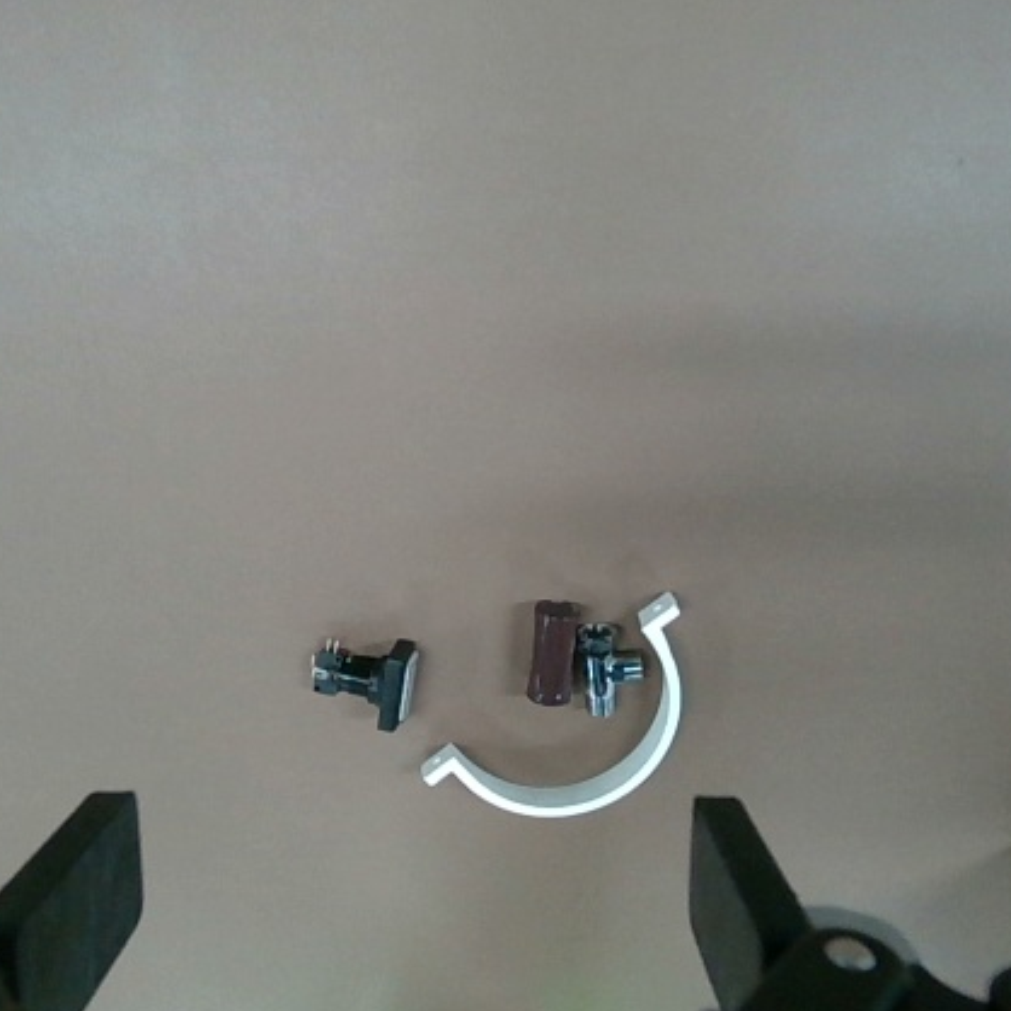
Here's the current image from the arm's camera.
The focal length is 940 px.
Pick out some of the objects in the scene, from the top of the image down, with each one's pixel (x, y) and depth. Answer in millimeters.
1. brown cylindrical knob: [557, 625], 577 mm
2. white curved plastic handle: [593, 794], 616 mm

